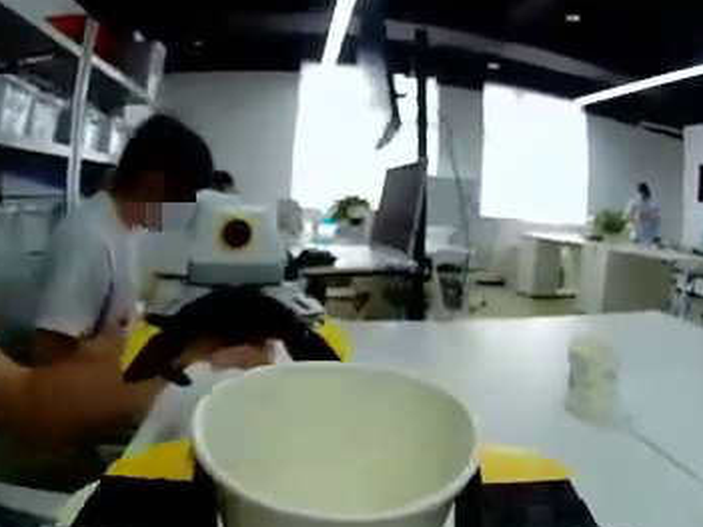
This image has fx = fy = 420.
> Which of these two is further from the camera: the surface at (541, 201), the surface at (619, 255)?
The surface at (541, 201).
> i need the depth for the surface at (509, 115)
Approximately 521 cm.
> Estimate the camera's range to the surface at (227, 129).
Approximately 485 cm.
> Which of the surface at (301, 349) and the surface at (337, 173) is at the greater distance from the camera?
The surface at (337, 173).
